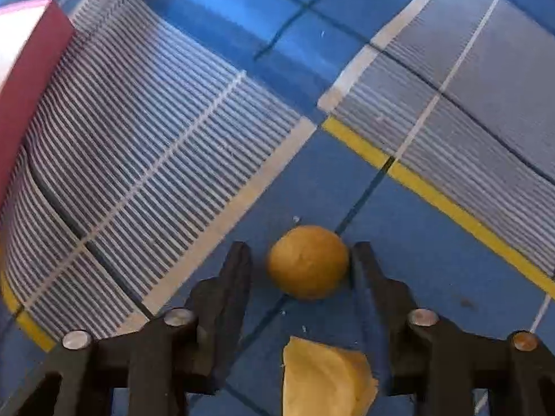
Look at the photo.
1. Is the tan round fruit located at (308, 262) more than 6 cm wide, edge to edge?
No
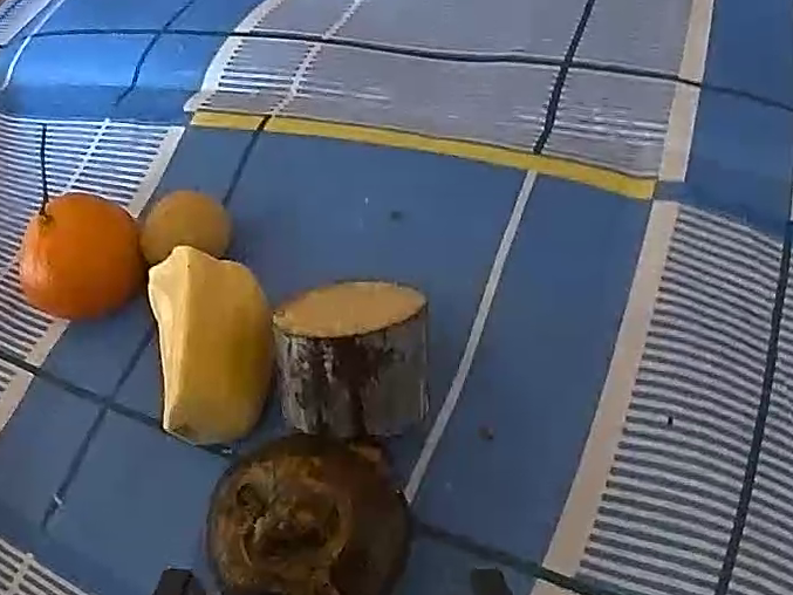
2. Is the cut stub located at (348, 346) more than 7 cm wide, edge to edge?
No
